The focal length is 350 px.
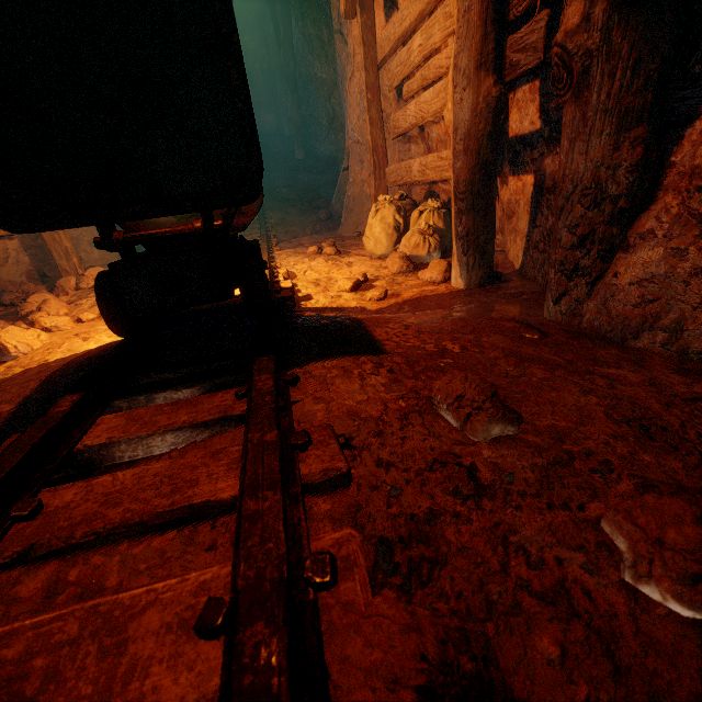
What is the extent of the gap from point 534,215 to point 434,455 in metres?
2.54

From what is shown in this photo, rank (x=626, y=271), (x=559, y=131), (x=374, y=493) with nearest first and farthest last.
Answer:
(x=374, y=493)
(x=626, y=271)
(x=559, y=131)

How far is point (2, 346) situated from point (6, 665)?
273 centimetres

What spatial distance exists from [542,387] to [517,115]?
273 cm

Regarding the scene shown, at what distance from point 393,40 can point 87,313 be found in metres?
4.20

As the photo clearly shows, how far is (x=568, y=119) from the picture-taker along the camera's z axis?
1.52 metres

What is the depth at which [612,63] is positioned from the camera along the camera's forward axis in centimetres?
134

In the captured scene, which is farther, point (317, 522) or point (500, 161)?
point (500, 161)

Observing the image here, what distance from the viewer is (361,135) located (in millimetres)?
6207

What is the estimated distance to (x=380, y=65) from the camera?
14.1ft

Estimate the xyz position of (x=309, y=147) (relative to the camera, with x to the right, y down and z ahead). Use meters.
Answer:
(-1.42, -7.05, 12.16)

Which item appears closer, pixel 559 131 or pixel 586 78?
pixel 586 78

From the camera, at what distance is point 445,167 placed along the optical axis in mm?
3188

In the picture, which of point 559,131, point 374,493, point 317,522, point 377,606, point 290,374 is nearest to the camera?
point 377,606

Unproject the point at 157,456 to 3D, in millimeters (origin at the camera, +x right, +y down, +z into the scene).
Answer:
(-687, 375, 1245)

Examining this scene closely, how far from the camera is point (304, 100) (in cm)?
1170

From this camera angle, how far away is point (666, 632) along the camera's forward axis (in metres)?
0.68

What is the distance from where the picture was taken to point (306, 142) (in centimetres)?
1217

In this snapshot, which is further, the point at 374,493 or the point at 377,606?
the point at 374,493

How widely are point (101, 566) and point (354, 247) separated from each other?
4891 mm

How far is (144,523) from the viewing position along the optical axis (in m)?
0.85

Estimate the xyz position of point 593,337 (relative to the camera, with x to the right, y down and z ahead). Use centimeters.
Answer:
(109, -6, 158)

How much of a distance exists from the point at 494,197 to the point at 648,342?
1612 mm
